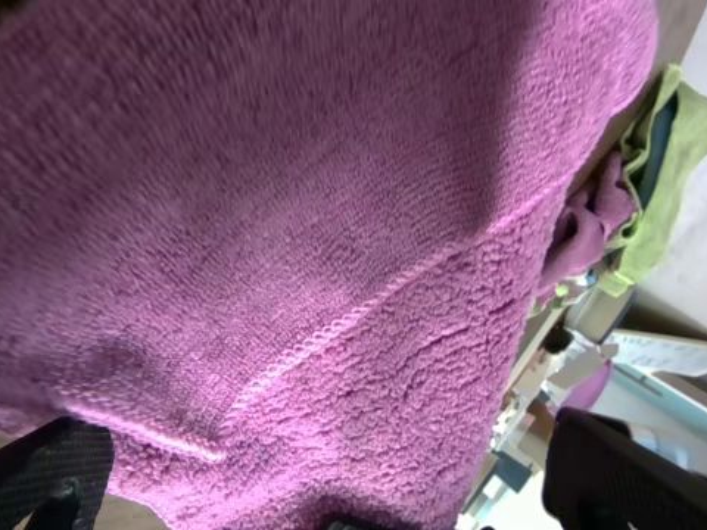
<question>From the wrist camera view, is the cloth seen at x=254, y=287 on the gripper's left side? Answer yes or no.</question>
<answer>Yes.</answer>
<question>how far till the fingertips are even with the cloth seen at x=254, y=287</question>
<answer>Approximately 2.3 cm.</answer>
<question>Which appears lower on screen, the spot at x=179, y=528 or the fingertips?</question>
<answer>The spot at x=179, y=528.</answer>
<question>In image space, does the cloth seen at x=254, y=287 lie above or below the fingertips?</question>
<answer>Above.</answer>
